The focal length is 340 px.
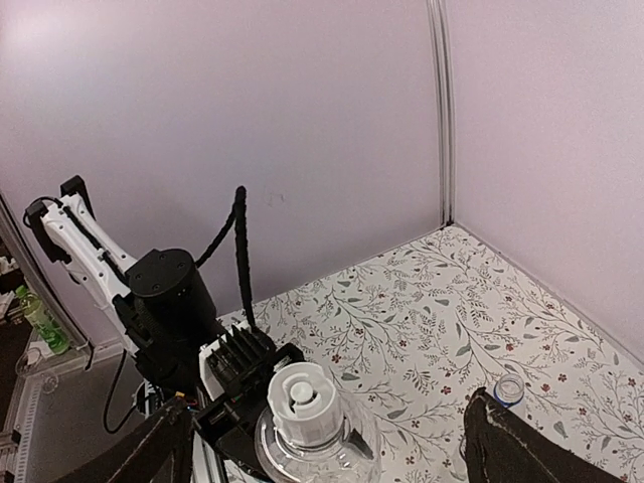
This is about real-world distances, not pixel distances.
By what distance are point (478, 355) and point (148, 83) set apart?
772 mm

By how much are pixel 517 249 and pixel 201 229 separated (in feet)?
2.334

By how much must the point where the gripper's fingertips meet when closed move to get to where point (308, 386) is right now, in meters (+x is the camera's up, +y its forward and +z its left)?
(-0.010, 0.042, 0.008)

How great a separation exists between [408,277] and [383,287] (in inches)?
2.45

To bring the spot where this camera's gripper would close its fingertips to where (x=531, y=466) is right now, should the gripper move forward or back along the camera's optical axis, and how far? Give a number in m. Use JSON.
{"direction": "back", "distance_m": 0.040}

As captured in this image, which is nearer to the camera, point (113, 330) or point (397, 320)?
point (397, 320)

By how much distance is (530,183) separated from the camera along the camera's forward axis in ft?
2.014

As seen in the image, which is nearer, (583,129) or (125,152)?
(583,129)

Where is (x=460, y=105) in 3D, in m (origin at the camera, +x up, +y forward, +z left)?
(0.319, 0.731, -0.325)

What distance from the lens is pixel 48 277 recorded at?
1.930 feet

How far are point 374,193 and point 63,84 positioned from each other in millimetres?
724

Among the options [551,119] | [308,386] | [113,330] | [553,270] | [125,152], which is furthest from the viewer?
[113,330]

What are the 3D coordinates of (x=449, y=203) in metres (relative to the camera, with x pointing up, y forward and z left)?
(0.099, 0.910, -0.350)

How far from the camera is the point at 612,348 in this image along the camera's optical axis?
1.516ft

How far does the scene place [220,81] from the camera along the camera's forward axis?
0.577m

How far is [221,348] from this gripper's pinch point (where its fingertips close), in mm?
101

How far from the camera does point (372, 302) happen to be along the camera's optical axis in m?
0.711

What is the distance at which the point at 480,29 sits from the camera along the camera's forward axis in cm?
56.7

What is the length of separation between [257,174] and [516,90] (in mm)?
557

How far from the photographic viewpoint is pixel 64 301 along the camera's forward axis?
0.626 m

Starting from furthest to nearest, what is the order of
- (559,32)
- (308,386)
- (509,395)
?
(559,32)
(509,395)
(308,386)

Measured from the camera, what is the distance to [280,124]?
0.662 metres

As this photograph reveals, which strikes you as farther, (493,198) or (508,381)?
(493,198)

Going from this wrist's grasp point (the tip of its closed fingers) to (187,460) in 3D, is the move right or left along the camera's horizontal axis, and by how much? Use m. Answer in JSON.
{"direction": "left", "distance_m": 0.043}

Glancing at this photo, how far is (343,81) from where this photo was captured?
26.17 inches

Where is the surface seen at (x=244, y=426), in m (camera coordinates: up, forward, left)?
(-0.126, 0.205, 0.054)
